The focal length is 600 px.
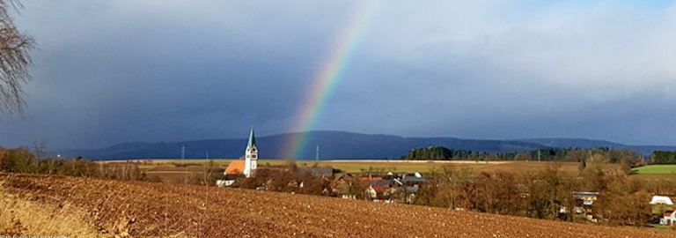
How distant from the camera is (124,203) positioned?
50.5ft

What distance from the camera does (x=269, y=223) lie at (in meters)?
15.6

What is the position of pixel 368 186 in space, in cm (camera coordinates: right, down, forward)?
(323, 717, 6397)

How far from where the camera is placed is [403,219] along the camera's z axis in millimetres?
20500

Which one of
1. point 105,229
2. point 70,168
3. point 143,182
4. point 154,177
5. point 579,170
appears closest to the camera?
point 105,229

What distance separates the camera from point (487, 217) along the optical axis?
1008 inches

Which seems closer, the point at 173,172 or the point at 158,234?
the point at 158,234

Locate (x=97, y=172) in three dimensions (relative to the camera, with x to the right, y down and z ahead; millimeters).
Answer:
(-16545, 3660, 41281)

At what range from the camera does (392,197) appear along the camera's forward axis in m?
57.8

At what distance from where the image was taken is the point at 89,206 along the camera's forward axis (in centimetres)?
1349

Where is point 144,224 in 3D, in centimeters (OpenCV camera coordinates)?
(-381, 208, 1186)

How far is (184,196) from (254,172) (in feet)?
189

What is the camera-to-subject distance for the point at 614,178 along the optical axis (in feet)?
215

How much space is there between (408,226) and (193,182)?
1733cm

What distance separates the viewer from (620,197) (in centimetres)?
5434

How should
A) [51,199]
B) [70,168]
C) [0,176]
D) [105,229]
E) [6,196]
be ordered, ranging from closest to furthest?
[105,229] → [6,196] → [51,199] → [0,176] → [70,168]

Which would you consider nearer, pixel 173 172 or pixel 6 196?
pixel 6 196

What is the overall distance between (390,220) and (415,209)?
615 cm

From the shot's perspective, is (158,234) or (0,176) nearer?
(158,234)

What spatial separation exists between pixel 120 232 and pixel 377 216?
12315 millimetres

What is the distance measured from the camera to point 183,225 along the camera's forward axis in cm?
1295

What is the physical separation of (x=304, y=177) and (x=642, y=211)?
3279cm

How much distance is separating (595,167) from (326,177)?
109 feet
